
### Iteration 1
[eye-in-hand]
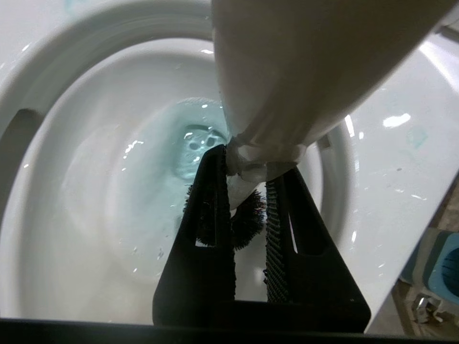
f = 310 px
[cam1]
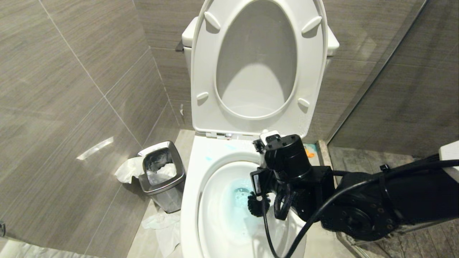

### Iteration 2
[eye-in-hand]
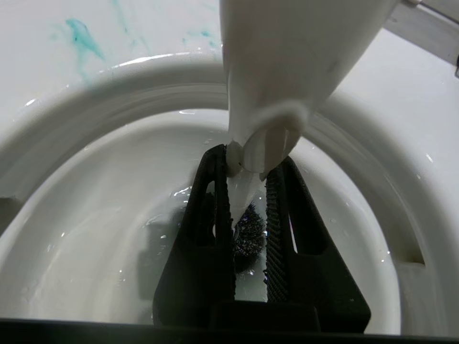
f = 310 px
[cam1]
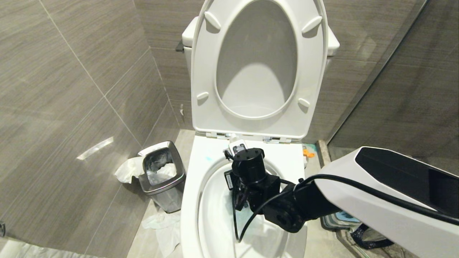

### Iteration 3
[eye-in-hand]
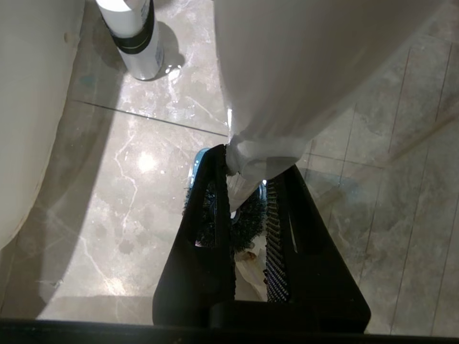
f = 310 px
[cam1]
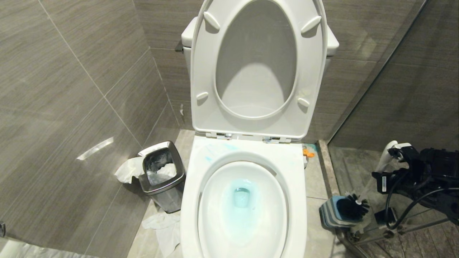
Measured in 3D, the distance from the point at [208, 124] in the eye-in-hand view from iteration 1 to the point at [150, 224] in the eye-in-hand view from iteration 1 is 0.145 meters.
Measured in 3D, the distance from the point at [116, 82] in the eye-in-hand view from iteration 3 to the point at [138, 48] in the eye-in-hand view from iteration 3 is 0.153 meters.
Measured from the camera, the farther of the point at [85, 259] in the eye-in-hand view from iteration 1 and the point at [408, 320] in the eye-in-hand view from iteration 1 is the point at [408, 320] in the eye-in-hand view from iteration 1.
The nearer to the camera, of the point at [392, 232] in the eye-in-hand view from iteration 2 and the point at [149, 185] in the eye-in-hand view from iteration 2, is the point at [392, 232] in the eye-in-hand view from iteration 2.
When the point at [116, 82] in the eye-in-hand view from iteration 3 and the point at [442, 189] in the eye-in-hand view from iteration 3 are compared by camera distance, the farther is the point at [442, 189] in the eye-in-hand view from iteration 3.
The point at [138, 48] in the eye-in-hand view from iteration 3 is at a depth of 0.401 meters.
